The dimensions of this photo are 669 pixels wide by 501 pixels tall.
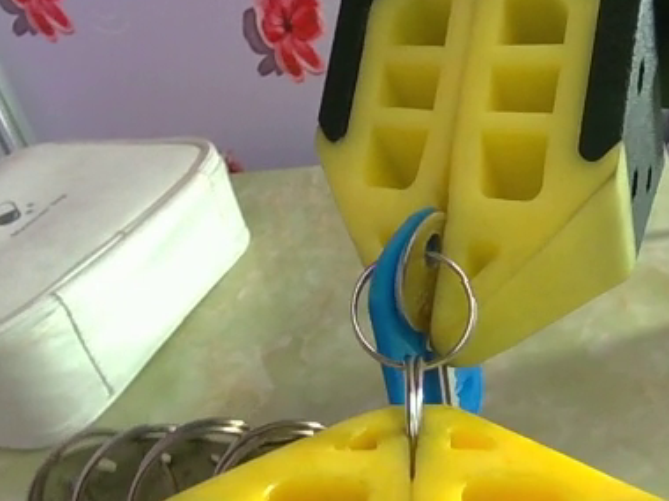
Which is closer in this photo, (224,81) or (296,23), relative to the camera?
(296,23)

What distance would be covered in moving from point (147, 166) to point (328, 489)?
0.516 m

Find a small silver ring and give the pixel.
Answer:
[416,290]

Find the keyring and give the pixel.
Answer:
(154, 468)

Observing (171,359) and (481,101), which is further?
(171,359)

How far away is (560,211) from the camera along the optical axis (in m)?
0.095

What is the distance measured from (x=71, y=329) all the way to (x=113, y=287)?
0.129 ft

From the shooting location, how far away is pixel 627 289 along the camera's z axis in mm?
445

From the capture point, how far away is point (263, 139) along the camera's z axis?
77.2cm

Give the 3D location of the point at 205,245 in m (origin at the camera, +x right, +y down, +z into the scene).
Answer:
(-0.099, -0.005, 0.548)

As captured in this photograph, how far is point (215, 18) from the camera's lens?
2.316 ft

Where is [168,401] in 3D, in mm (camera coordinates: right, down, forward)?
(-106, 96, 467)

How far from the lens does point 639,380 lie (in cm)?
38.0

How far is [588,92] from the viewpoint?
0.312 ft

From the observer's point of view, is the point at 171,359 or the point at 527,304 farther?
the point at 171,359

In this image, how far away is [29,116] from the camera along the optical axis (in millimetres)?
832

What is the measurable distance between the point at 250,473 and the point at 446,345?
0.125 feet

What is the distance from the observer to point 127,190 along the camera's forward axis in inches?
20.86

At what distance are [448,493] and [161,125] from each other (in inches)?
30.41
